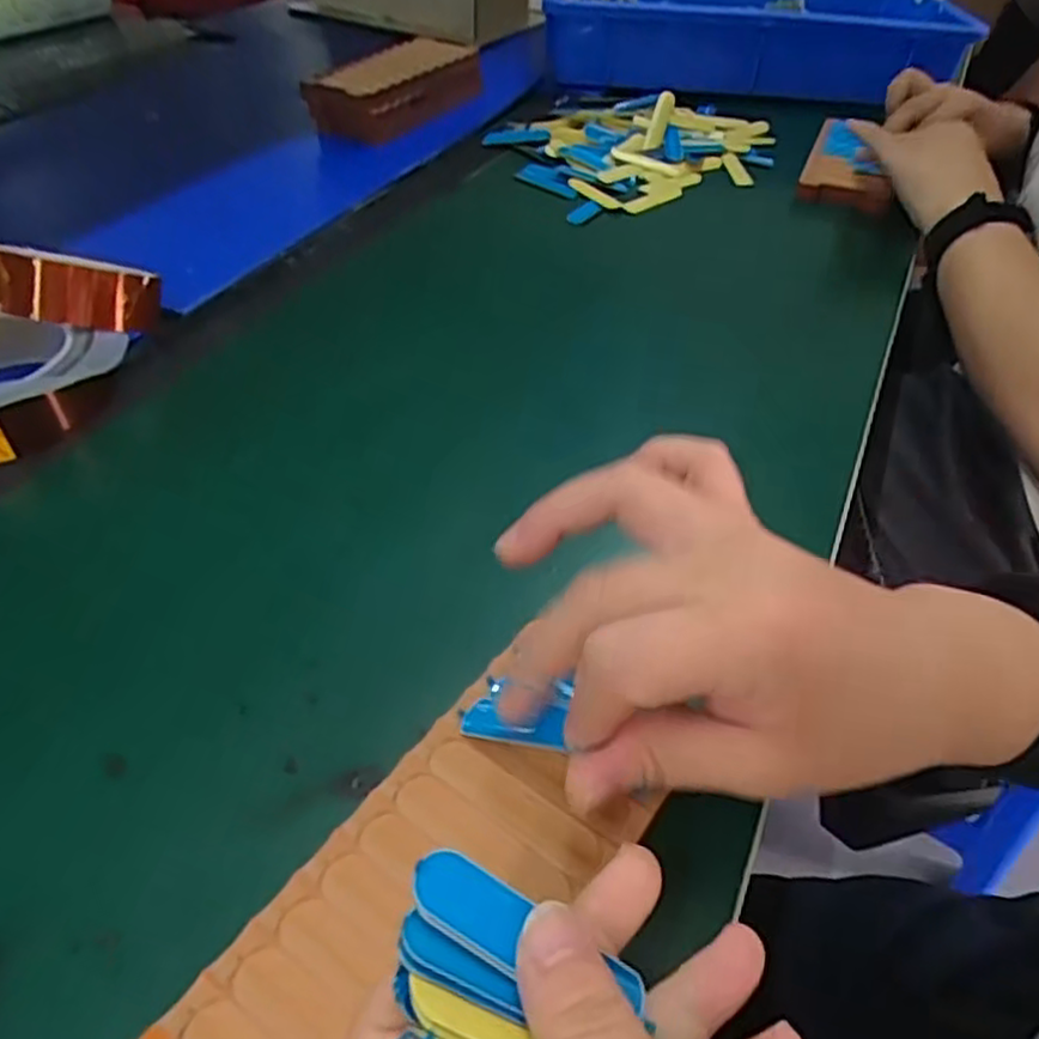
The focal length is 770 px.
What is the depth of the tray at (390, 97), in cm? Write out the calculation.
Opposite edges: (314, 122), (479, 54)
Actual size: about 17.4 cm
Size in pixels = sqrt((479 - 314)^2 + (122 - 54)^2) = 178 px
Depth = focal length * actual size / size in pixels = 770 * 17.4 / 178 = 75.3 cm
